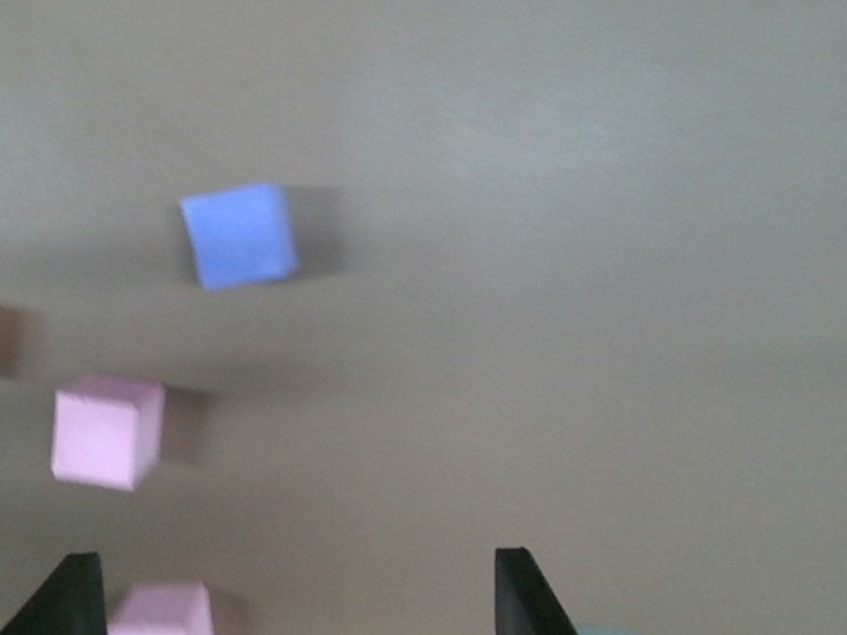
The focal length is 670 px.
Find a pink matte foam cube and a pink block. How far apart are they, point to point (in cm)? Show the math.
Pink matte foam cube: at (105, 415), depth ≈ 47.1 cm
Pink block: at (159, 630), depth ≈ 50.1 cm
Difference in the image plane ≈ 17.0 cm
Depth difference = 50.1 − 47.1 = 3.0 cm
Straight-line distance = √(difference in the image plane² + depth difference²) = √(17.0² + 3.0²) = 17.3 cm
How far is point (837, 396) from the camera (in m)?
0.481
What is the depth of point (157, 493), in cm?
54.0
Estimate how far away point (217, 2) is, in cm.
46.4
